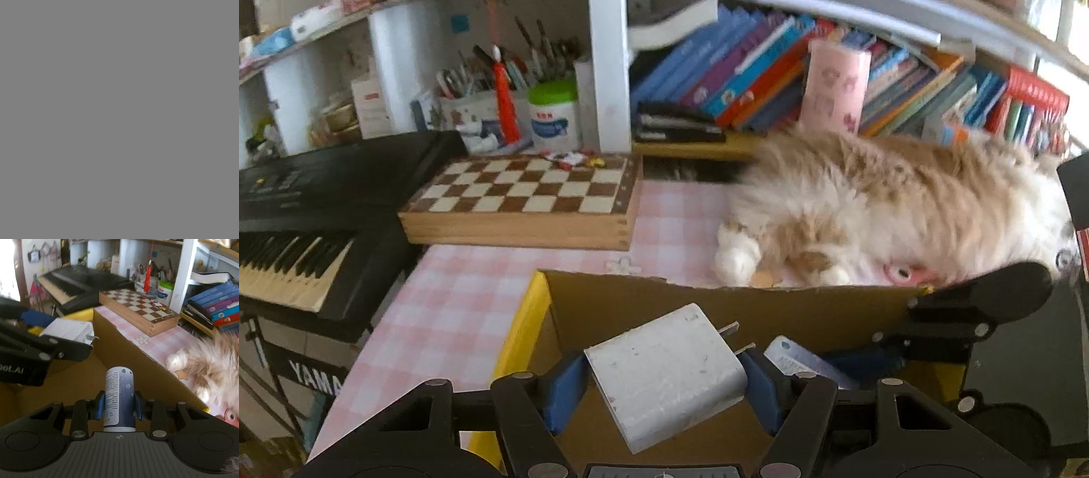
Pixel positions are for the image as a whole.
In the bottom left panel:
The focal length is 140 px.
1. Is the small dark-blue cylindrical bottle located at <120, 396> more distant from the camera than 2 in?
Yep
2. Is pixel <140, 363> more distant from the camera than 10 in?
Nope
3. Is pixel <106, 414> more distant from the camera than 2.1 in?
Yep
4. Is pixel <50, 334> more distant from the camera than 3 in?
Yep
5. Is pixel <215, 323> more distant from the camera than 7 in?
Yep
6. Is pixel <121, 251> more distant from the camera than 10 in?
Yep
